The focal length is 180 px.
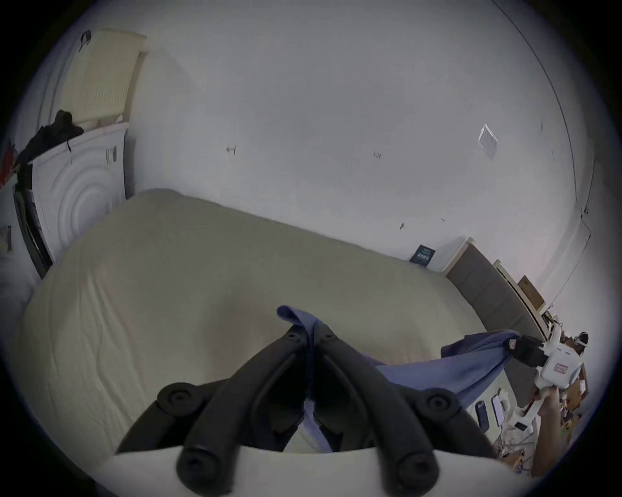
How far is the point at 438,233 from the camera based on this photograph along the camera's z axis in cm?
101.2

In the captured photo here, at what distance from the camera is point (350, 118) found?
653mm

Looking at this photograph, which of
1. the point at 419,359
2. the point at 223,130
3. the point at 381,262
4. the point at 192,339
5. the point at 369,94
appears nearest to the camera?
the point at 192,339

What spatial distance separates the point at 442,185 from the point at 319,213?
2.397 ft

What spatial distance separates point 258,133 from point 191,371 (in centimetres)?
86.0

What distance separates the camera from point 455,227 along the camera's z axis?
38.81 inches

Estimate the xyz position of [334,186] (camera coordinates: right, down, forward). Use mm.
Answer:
(111, -299, 836)

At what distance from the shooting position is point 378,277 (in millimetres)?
788

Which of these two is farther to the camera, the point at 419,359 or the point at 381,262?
the point at 381,262

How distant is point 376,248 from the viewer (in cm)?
105.0

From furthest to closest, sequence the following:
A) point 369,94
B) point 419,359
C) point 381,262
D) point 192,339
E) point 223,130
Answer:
point 381,262
point 223,130
point 369,94
point 419,359
point 192,339

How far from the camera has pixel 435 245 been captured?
1061 mm

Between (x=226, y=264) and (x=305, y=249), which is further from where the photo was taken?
(x=305, y=249)

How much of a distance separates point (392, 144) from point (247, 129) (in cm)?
66.3

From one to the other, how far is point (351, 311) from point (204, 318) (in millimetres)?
433

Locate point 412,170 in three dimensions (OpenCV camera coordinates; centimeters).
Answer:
(51.3, -40.3, 78.6)

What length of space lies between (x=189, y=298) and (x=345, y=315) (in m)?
0.452

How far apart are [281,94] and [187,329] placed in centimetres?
88.3

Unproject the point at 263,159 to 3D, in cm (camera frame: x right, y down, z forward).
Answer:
(-21.5, -40.6, 74.7)

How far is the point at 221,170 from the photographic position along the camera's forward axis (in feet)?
2.485

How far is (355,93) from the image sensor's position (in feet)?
1.920

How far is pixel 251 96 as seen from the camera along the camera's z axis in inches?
22.67

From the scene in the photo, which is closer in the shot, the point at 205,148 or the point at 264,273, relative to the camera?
the point at 264,273
